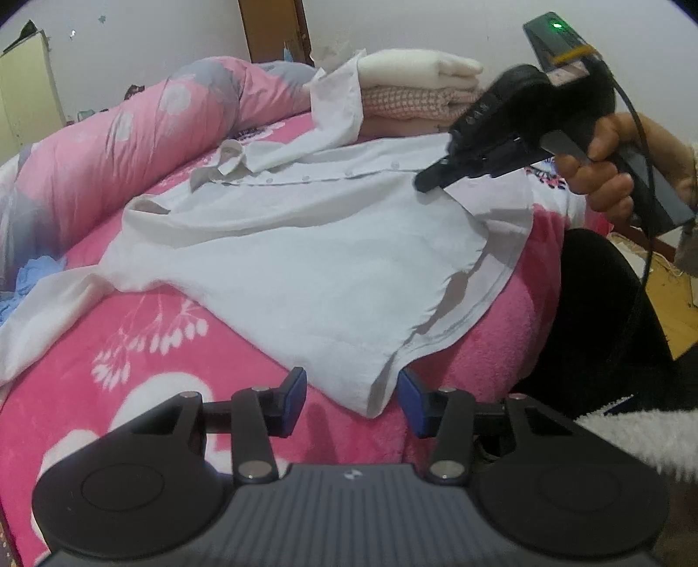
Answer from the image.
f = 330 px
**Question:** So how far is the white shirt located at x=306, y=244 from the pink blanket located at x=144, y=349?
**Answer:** 6.7 inches

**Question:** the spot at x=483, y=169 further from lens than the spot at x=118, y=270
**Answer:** No

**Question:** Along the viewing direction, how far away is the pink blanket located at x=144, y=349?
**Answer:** 9.1 inches

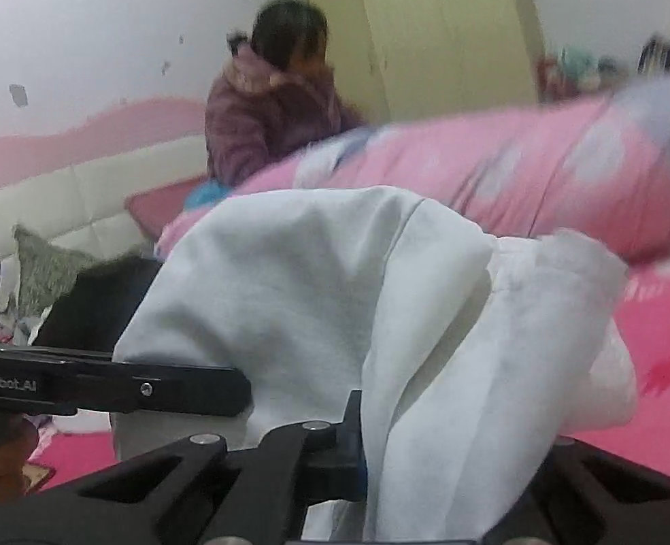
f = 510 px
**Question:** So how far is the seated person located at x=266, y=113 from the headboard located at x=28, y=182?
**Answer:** 32.9 inches

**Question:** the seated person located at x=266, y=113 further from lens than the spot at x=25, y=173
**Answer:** No

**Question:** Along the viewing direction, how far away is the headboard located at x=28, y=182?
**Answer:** 54.6 inches

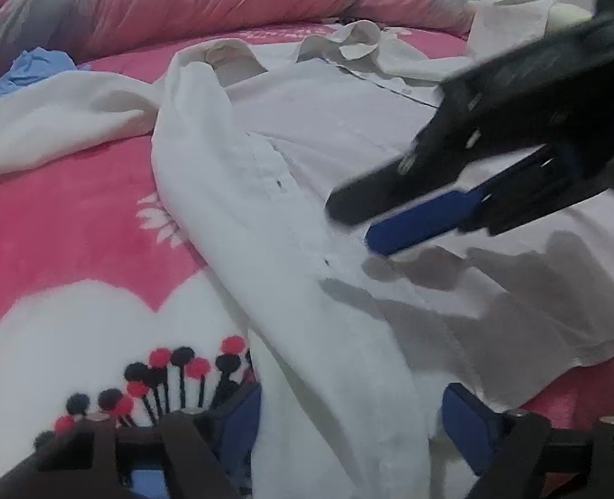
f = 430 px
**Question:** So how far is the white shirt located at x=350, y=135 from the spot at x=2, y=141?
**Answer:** 11.7 inches

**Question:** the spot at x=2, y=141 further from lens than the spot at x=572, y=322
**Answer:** Yes

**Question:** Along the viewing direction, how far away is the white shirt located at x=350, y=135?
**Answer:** 13.6 inches

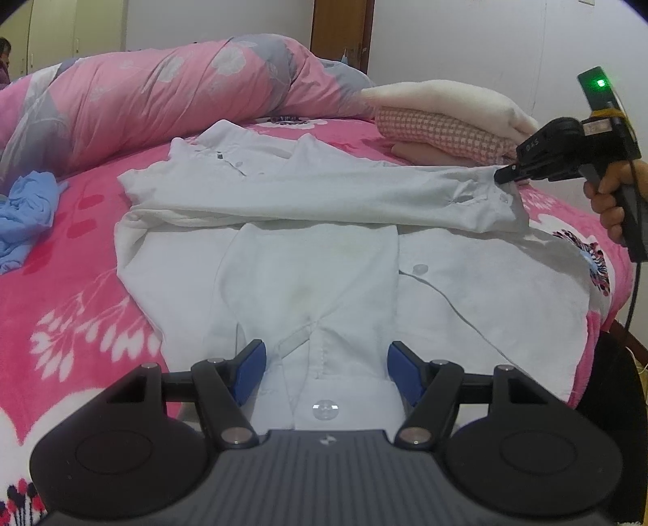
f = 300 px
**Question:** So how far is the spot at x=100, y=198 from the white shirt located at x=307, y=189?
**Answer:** 12.5 inches

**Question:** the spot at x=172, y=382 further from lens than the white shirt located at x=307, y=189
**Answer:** No

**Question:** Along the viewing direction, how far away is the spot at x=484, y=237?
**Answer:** 10.8 inches

